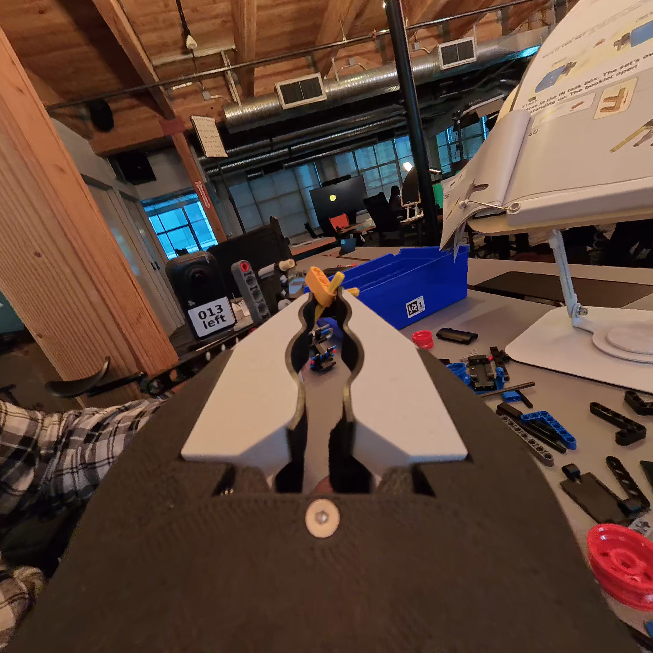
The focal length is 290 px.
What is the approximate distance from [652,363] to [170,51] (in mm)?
5198

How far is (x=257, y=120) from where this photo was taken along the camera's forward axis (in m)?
4.189

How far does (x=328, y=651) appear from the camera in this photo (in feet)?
0.123

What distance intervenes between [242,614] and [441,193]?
3.377 m

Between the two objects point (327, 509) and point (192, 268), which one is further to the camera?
point (192, 268)

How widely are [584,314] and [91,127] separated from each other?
597.8 centimetres

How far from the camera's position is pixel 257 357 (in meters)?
0.091

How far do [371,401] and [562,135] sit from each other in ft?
1.279

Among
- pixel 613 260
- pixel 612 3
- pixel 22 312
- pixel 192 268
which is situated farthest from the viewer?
pixel 613 260

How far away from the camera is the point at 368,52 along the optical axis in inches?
185.48

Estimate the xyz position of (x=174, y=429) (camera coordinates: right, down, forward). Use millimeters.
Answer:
(-37, 25, 69)

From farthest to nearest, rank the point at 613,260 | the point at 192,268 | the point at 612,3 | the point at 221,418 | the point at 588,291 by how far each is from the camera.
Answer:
the point at 613,260
the point at 588,291
the point at 612,3
the point at 192,268
the point at 221,418

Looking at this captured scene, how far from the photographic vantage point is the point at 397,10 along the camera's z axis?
2.925 ft

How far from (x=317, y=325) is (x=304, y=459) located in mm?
301

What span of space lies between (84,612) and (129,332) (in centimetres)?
71.9

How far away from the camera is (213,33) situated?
3.395 metres

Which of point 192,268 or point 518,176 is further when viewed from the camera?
point 518,176

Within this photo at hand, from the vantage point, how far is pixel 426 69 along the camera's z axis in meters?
4.480

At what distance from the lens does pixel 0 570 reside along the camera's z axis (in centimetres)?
26.8

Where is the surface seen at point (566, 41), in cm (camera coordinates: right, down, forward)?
(29.5, -35.1, 34.5)

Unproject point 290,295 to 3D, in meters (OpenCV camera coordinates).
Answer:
(-0.022, -0.019, 0.169)

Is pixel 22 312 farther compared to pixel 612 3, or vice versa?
pixel 22 312

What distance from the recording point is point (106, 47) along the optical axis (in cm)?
304.8
